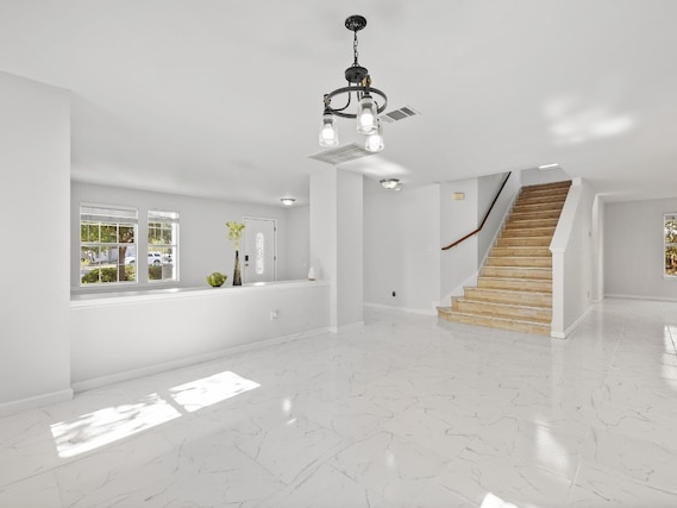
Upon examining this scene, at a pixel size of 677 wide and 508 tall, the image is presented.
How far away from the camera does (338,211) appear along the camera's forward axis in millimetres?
5165

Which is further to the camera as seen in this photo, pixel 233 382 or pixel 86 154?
pixel 86 154

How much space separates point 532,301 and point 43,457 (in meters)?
5.90

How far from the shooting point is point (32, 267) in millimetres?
2665

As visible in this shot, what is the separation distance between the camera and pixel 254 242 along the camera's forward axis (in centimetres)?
913

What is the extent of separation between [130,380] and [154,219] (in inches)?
190

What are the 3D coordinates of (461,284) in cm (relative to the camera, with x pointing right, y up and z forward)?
(235, -59, 649)

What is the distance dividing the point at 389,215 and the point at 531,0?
5.62 meters

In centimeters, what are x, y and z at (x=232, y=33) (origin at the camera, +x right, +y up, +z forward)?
(-63, 131, 204)

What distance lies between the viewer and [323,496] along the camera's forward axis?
1.66 metres

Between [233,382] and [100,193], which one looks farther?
[100,193]

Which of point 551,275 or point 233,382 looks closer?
point 233,382

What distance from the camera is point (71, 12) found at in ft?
6.19

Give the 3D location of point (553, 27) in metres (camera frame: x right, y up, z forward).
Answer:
(1.25, 1.31, 1.96)

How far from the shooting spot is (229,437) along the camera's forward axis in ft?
7.33

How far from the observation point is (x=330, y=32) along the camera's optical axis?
1994 millimetres

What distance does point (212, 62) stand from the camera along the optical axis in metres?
2.36

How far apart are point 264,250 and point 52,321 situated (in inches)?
261

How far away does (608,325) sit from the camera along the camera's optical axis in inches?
214

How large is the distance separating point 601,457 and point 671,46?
2555 millimetres

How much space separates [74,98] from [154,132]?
875mm

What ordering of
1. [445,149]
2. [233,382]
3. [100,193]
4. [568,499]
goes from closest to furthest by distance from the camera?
[568,499] → [233,382] → [445,149] → [100,193]

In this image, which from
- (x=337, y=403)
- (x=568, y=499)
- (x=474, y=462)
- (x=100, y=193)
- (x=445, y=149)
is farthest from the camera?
(x=100, y=193)
